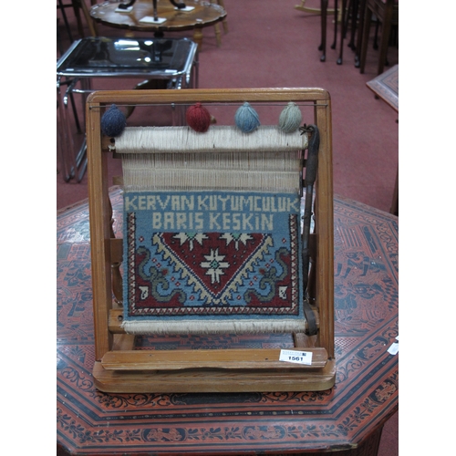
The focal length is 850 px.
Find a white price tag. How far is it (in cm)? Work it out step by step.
Pixel: (296, 357)
Edge pixels: (280, 355), (311, 358)
Size in pixels = sqrt((311 - 280)^2 + (358 - 355)^2) = 31 px
Real size ≈ 5.2 cm
Distance from the camera = focal length * real size / size in pixels = 850 * 5.2 / 31 = 142.6 cm
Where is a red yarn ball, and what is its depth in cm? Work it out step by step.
Pixel: (198, 118)
Edge pixels: (192, 106), (204, 131)
Size in pixels = sqrt((204 - 192)^2 + (131 - 106)^2) = 28 px
Real size ≈ 4.6 cm
Distance from the camera = focal length * real size / size in pixels = 850 * 4.6 / 28 = 139.6 cm
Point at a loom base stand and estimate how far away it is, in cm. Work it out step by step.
Pixel: (213, 379)
Edge pixels: (95, 381), (334, 379)
Size in pixels = sqrt((334 - 95)^2 + (381 - 379)^2) = 239 px
Real size ≈ 39.9 cm
Distance from the camera = focal length * real size / size in pixels = 850 * 39.9 / 239 = 141.9 cm
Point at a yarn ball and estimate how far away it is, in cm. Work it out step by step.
Pixel: (113, 121)
Edge pixels: (110, 136), (116, 106)
Size in pixels = sqrt((116 - 110)^2 + (136 - 106)^2) = 31 px
Real size ≈ 5.0 cm
Distance from the camera = focal length * real size / size in pixels = 850 * 5.0 / 31 = 137.1 cm
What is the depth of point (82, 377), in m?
1.464
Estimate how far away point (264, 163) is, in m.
1.434
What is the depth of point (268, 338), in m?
1.560
